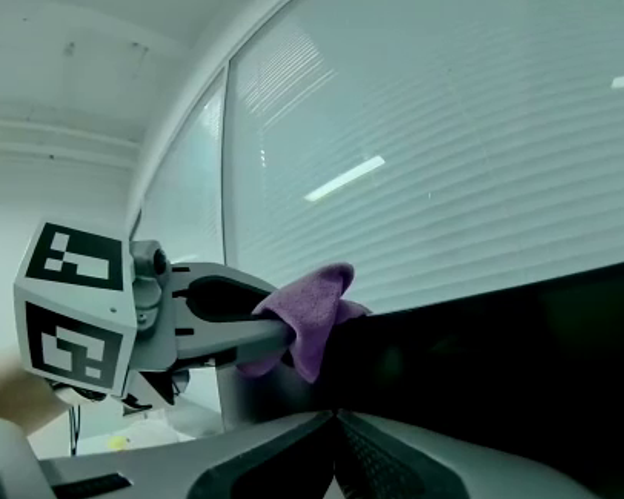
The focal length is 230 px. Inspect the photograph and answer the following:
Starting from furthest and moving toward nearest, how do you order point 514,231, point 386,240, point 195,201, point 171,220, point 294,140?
point 171,220 > point 195,201 > point 294,140 > point 386,240 > point 514,231

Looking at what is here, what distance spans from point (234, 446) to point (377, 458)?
50 mm

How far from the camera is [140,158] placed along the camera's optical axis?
78.27 inches

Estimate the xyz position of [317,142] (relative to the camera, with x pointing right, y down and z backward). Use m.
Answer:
(0.008, -0.221, -0.471)

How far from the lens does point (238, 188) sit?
2.127 ft

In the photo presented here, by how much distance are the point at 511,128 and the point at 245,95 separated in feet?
2.53

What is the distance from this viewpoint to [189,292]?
0.566 feet

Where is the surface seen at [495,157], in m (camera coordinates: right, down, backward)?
(0.236, -0.133, -0.252)

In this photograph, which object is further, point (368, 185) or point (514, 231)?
point (368, 185)

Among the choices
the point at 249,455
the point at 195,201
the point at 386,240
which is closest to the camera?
the point at 249,455

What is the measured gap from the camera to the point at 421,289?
0.952 feet

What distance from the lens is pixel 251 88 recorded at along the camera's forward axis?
2.355 ft

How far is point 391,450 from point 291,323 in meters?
0.12

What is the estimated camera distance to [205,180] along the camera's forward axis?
0.81m

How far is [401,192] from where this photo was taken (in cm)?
33.4

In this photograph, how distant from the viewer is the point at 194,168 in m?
0.92

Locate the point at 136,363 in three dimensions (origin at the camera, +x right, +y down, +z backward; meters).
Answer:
(-0.102, 0.059, -0.107)

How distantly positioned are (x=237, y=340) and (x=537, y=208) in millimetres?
348

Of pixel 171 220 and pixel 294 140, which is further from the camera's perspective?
pixel 171 220

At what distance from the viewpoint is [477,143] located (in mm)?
270

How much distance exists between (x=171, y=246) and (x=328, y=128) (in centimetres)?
89.1

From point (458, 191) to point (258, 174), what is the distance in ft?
1.52

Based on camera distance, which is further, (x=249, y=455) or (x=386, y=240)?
(x=386, y=240)
